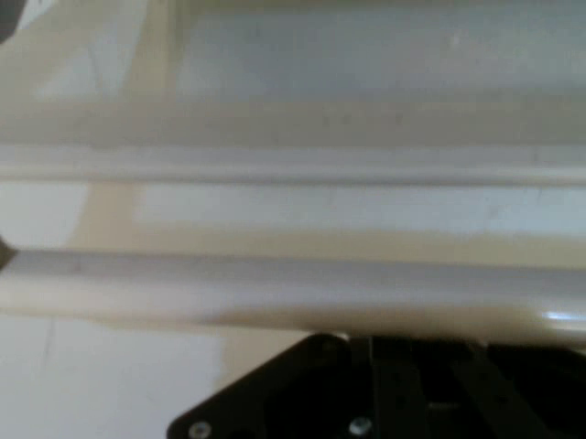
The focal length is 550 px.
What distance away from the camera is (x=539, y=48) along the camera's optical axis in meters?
0.323

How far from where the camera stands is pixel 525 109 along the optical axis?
12.47 inches

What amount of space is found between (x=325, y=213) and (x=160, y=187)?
0.110m

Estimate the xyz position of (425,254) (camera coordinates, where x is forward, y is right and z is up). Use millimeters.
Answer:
(317, 75, -21)

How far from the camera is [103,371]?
1.115ft

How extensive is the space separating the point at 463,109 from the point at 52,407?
305mm

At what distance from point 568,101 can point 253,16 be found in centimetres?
19.7

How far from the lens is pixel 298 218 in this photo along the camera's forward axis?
0.335 m

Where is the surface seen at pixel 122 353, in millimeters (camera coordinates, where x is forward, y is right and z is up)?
(339, -104, -82)

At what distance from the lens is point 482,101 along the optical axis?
0.323 meters

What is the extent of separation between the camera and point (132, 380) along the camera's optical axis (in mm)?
336

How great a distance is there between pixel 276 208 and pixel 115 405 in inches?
6.01

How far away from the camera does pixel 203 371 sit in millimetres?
329

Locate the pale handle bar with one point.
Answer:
(294, 288)

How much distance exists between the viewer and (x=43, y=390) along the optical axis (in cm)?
34.5
